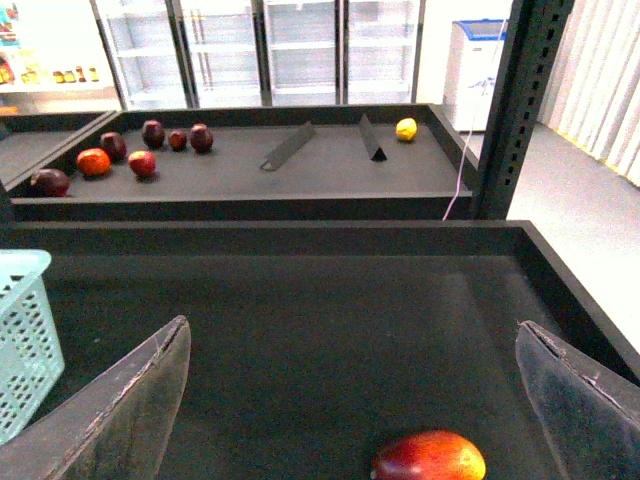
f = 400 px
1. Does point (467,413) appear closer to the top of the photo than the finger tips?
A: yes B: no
B: no
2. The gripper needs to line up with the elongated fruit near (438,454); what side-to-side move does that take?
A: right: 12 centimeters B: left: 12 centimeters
A: right: 12 centimeters
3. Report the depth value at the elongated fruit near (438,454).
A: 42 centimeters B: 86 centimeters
A: 42 centimeters
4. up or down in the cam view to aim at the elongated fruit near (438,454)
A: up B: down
B: down
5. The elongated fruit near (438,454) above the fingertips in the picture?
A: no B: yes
A: no
